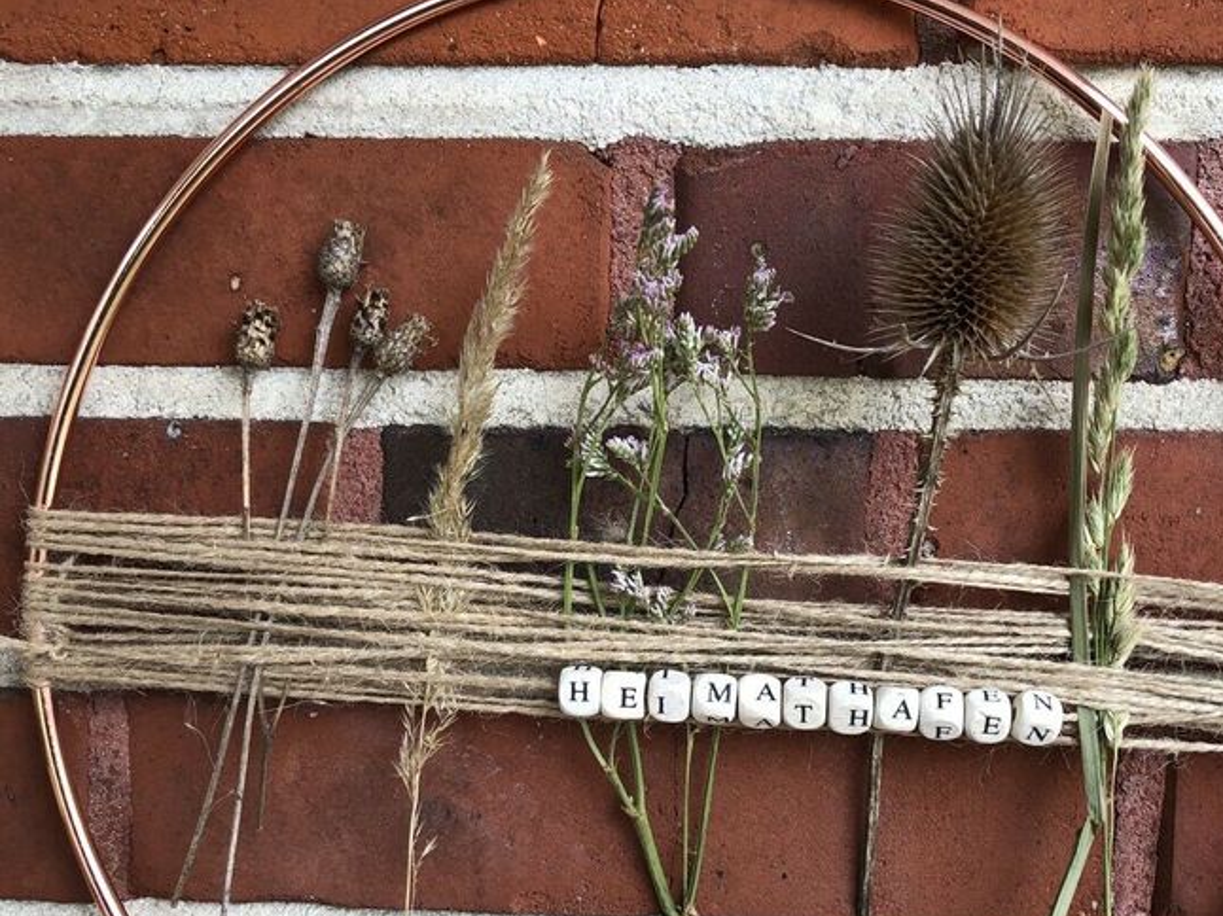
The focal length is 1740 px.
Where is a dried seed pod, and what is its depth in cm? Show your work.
Pixel: (975, 226)
Edge pixels: (945, 351), (1013, 70)
Size in pixels = √((1013 − 945)² + (351 − 70)²) = 289 px
Real size ≈ 6.3 cm
Distance from the camera = focal length × real size ÷ size in pixels = 1740 × 6.3 ÷ 289 = 37.9 cm
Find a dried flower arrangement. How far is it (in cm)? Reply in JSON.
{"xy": [648, 515], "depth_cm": 40.7}
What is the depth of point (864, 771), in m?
0.42
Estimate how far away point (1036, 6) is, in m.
0.41
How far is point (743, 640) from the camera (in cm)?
39.9
